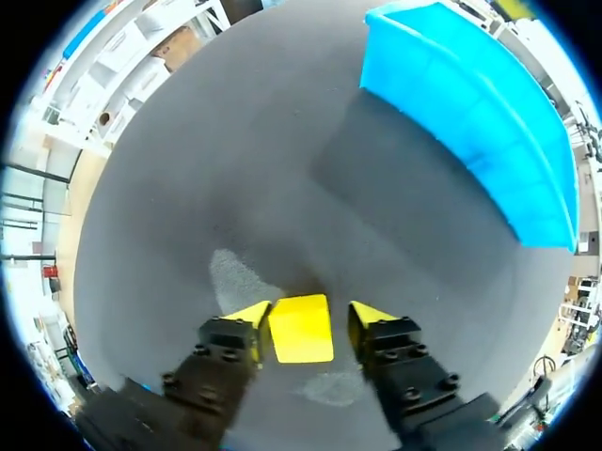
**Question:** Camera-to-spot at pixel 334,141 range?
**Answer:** 12.6 cm.

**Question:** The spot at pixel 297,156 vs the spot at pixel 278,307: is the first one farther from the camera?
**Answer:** Yes.

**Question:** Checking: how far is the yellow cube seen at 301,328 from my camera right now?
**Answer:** 9.0 cm.

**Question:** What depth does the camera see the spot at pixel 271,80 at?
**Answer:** 13.2 cm.

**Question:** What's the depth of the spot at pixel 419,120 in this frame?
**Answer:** 11.5 cm.

